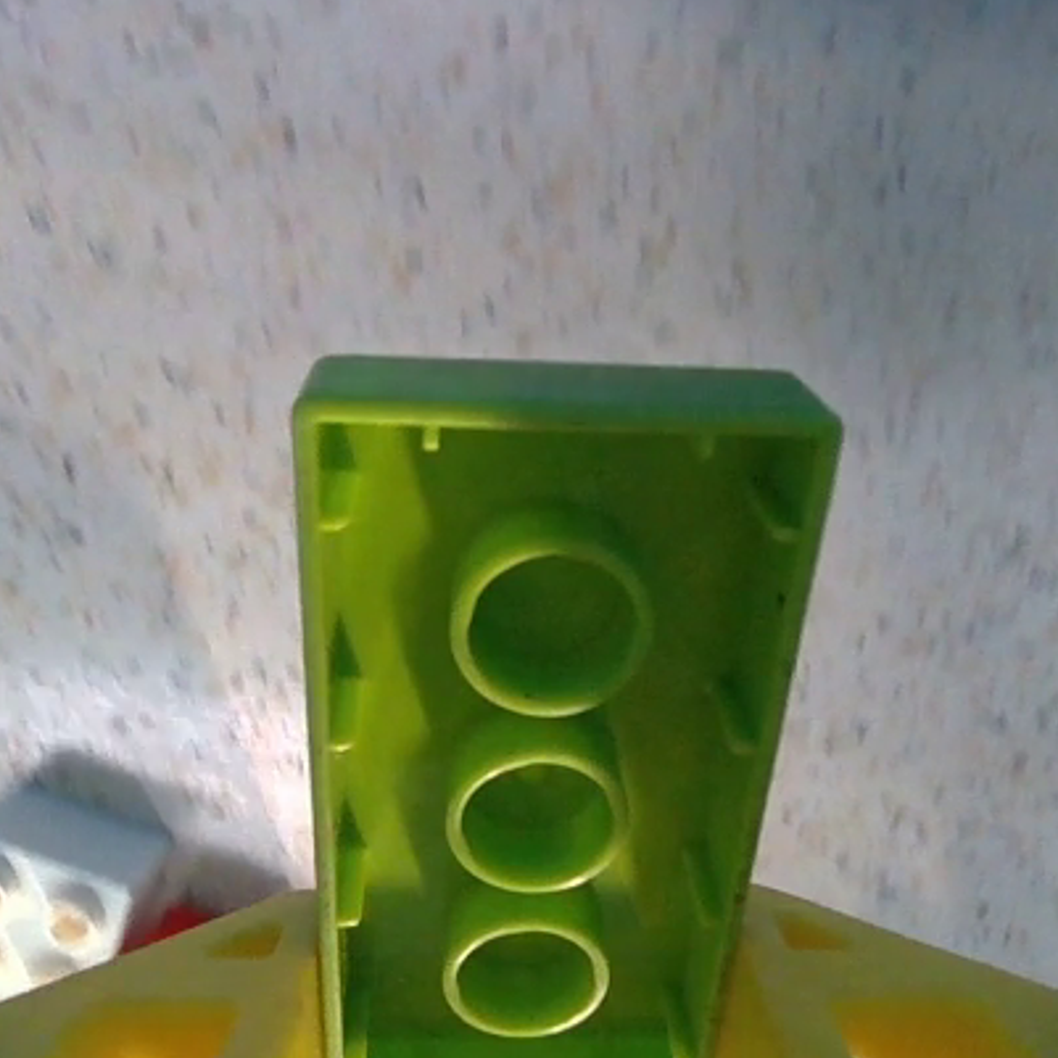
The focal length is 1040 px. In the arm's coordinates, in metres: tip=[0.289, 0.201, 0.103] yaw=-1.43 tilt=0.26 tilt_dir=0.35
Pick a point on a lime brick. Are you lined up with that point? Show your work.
Lime brick: pixel (558, 734)
Spot straight below the gripper: (523, 943)
Offset right in the picture ≈ 0.004 m
Offset up in the picture ≈ 0.025 m
Picture right, in the arm's axes = (cos(yaw), sin(yaw)) = (cos(-1.43), sin(-1.43)) = (0.140, -0.990)
Picture up, in the arm's axes = (-sin(yaw), cos(yaw)) = (0.990, 0.140)
Move = offset right · picture right + offset up · picture up = 0.004 · (0.140, -0.990) + 0.025 · (0.990, 0.140) = (0.025, 0.000) m
Target = tip + move = (0.289, 0.201) + (0.025, 0.000) = (0.314, 0.201) m
Length of the move = √(0.025² + 0.000²) = 0.025 m
Lined up (within 0.02 m)? 0.025 ≥ 0.02, so no
